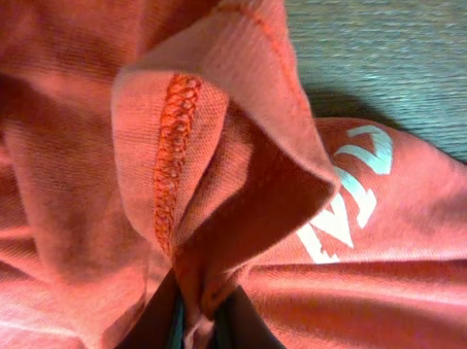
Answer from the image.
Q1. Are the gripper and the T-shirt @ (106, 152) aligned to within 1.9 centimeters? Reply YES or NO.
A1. NO

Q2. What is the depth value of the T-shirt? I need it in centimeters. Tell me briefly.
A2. Measured from the camera, the T-shirt is 9.4 centimeters away.

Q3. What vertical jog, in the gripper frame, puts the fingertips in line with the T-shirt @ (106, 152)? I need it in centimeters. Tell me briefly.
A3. Move 3.4 centimeters up.

